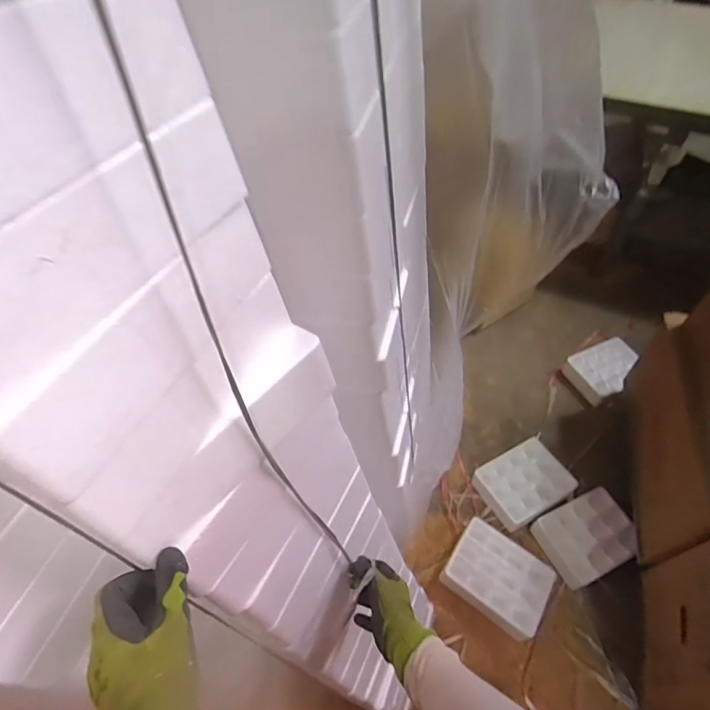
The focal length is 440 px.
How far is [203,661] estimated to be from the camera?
1.005 m

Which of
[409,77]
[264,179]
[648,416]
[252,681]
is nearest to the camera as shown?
[264,179]

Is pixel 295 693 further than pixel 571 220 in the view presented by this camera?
Yes

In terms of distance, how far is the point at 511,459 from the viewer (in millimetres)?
1349

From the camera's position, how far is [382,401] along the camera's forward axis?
2.120ft

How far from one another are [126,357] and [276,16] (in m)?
0.246

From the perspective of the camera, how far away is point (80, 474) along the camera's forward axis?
259 mm

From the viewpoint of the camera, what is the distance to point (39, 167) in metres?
0.208

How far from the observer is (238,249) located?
0.346m

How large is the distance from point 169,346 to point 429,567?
1111 millimetres

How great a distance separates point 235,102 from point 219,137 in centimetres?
7.2

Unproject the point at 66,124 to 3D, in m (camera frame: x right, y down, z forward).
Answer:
(-0.140, -0.112, 0.213)

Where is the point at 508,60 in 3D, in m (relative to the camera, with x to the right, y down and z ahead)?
(0.192, -0.367, 0.545)

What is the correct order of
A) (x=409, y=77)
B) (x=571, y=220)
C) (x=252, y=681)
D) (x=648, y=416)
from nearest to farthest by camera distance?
(x=409, y=77)
(x=571, y=220)
(x=252, y=681)
(x=648, y=416)

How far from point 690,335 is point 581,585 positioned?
68.0 centimetres

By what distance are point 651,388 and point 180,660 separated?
1.310 m

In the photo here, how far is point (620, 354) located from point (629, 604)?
2.643 ft

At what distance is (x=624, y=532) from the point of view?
45.73 inches

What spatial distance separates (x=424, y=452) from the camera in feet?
3.076

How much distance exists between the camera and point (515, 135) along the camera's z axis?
598mm

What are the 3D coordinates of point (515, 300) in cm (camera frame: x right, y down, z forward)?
(60.5, -20.6, 164.9)

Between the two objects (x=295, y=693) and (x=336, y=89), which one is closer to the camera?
(x=336, y=89)

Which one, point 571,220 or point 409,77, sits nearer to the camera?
point 409,77
